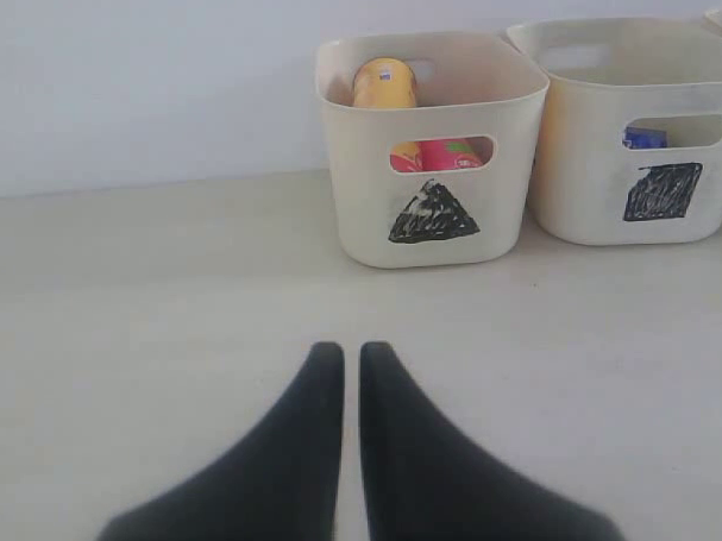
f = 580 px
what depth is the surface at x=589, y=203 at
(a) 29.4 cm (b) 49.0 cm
b
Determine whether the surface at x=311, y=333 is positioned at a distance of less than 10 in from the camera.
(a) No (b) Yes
a
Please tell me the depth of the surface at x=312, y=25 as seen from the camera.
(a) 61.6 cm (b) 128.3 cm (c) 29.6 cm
a
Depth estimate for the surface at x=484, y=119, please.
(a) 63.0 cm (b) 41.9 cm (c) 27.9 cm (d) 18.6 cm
b
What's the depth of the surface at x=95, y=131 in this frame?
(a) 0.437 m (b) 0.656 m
b
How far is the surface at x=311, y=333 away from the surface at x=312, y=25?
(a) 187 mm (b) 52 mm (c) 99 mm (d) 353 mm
d
